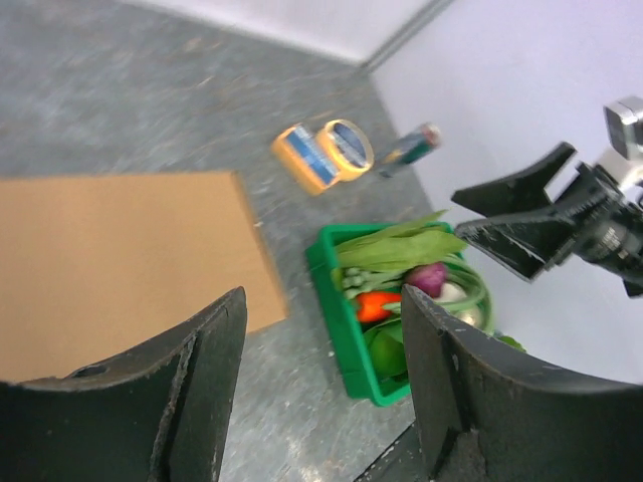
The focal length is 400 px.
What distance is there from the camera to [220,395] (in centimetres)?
10.9

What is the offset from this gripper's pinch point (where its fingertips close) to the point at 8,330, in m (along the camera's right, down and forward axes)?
(-0.220, 0.043, 0.123)

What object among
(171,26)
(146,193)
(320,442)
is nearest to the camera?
(146,193)

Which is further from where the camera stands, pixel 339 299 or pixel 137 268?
pixel 339 299

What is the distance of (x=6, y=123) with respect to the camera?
379 millimetres

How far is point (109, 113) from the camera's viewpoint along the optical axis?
455 millimetres

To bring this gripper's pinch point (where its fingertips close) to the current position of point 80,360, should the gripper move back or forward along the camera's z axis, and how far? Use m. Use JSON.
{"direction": "forward", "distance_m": 0.145}

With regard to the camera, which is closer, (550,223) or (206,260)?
(550,223)

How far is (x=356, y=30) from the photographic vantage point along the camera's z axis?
856 millimetres

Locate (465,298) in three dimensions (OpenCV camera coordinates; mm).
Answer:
(238, 98, 679)

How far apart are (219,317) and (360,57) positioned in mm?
977

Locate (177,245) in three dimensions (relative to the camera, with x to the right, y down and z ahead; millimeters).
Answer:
(-146, 3, 381)

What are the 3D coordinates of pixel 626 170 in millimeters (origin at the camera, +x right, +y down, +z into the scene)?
(249, -60, 325)

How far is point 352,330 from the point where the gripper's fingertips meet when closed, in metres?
0.366

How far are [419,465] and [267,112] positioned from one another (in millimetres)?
590

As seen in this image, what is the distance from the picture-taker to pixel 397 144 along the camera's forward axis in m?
0.772

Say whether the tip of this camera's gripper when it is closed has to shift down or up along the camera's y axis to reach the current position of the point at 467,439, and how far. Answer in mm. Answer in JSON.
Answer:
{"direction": "down", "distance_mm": 20}

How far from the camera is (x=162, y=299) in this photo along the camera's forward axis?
35.2 cm

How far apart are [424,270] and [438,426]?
22.23 inches

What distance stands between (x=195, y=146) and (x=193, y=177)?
11.4 centimetres

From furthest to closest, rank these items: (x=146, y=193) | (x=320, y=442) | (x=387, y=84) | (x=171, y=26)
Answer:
(x=387, y=84), (x=171, y=26), (x=320, y=442), (x=146, y=193)

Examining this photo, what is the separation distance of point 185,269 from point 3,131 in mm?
219

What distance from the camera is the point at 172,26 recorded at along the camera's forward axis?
575 millimetres

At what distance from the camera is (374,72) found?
978 millimetres

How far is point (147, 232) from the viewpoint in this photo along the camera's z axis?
36.6 centimetres

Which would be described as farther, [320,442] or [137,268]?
[320,442]

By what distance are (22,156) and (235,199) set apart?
0.679ft
